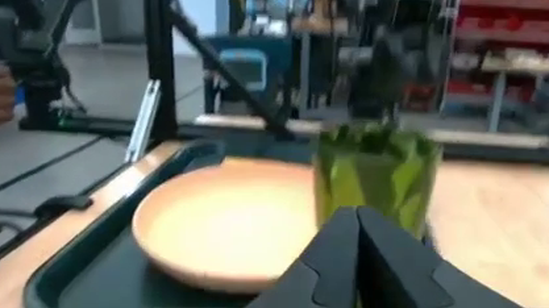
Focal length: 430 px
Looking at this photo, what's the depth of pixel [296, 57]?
2.61 m

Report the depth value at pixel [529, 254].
0.42 m

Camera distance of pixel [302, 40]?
2.55 m

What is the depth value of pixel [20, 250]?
0.43 m

